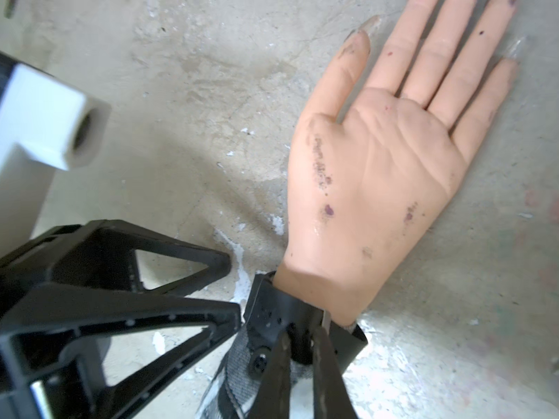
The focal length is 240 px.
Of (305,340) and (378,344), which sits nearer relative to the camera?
(305,340)

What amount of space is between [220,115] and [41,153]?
11.8cm

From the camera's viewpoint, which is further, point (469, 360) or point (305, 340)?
point (469, 360)

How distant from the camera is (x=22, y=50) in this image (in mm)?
315

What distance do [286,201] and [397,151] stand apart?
8.1 cm

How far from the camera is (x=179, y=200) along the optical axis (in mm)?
205

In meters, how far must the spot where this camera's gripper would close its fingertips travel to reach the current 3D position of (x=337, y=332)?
0.024

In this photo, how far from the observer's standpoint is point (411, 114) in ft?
0.368

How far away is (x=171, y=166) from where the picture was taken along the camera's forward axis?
0.211m

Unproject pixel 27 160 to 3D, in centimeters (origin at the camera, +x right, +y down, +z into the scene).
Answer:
(-9.8, -1.8, 10.1)

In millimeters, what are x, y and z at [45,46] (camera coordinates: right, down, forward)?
(-270, -178, 297)

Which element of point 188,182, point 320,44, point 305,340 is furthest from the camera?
point 188,182

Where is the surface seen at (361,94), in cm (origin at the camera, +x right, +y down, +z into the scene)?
(4.6, -5.9, 12.6)

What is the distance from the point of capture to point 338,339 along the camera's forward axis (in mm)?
110

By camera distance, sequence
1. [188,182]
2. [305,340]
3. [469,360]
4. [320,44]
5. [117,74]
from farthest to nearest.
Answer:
[117,74] → [188,182] → [320,44] → [469,360] → [305,340]

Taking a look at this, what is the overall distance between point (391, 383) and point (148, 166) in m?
0.243

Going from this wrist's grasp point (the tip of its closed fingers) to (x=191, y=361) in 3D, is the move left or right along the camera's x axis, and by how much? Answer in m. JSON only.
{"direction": "left", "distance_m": 0.050}

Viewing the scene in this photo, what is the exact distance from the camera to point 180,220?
20.4cm

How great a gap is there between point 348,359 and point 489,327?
8.0cm

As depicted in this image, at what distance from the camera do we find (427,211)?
108 mm

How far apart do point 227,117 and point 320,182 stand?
0.116 m

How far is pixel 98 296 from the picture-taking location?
98 mm

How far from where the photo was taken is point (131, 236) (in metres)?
0.156

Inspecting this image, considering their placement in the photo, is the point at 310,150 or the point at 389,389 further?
the point at 389,389

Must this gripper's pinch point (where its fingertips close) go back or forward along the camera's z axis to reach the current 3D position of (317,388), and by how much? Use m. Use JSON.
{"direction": "back", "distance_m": 0.027}

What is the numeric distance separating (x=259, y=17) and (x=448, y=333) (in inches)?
9.55

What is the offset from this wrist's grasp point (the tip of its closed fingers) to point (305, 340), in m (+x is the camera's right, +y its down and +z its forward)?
(0.003, 0.002, 0.006)
